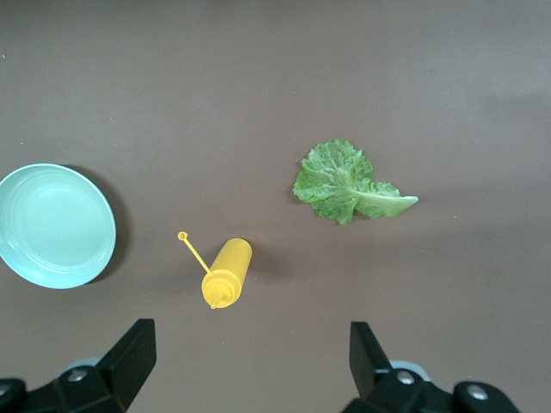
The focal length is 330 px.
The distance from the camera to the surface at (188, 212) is 524 mm.
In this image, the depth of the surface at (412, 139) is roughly 492 mm.
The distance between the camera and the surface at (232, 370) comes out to 576 mm.
